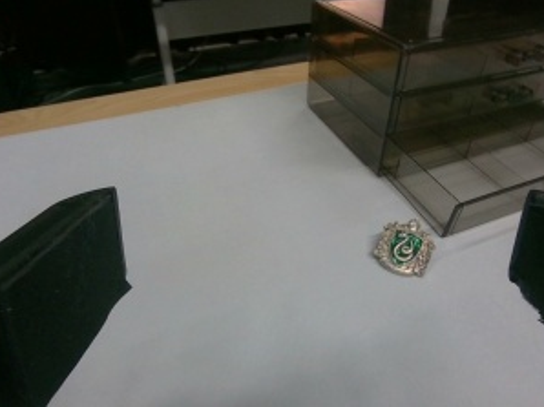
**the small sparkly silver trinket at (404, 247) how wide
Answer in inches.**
1.2 in

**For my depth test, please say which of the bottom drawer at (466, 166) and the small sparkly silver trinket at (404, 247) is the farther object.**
The bottom drawer

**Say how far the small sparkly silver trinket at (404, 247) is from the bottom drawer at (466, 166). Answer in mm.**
124 mm

